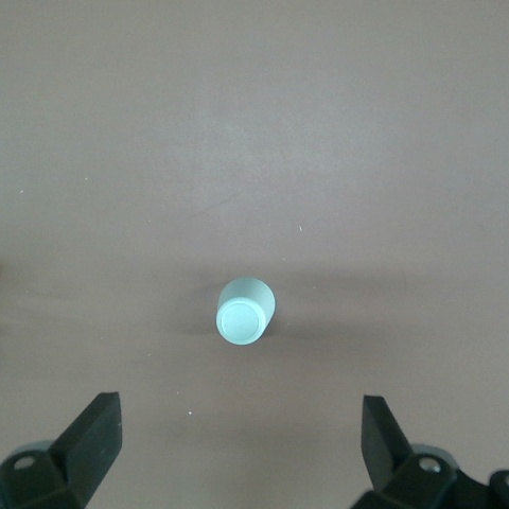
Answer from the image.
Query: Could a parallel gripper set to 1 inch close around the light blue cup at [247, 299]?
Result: Nope.
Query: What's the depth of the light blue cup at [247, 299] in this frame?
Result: 45.9 centimeters.
